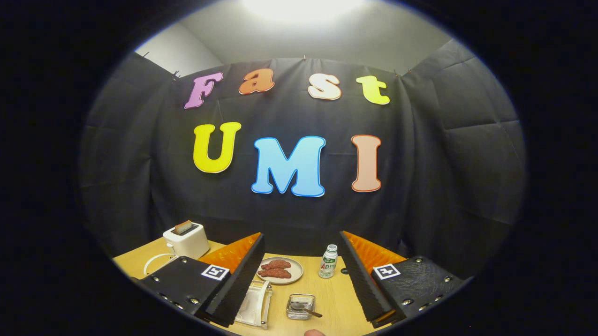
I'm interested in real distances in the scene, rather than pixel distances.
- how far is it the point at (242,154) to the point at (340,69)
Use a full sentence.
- The point at (242,154) and the point at (340,69) are 32 inches apart.
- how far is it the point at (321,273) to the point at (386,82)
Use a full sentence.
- The point at (321,273) and the point at (386,82) are 48 inches apart.
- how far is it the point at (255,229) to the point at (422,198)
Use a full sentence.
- The point at (255,229) and the point at (422,198) are 34 inches apart.
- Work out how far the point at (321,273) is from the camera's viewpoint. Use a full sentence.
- Measured from the camera, the point at (321,273) is 18 inches away.
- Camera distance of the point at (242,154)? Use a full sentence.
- The estimated depth of the point at (242,154) from the camera is 28 inches.
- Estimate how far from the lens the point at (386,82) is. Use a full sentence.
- The z-distance from the camera to the point at (386,82) is 28 inches.
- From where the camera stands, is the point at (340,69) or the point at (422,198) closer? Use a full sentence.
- Measured from the camera, the closer of the point at (340,69) and the point at (422,198) is the point at (422,198).
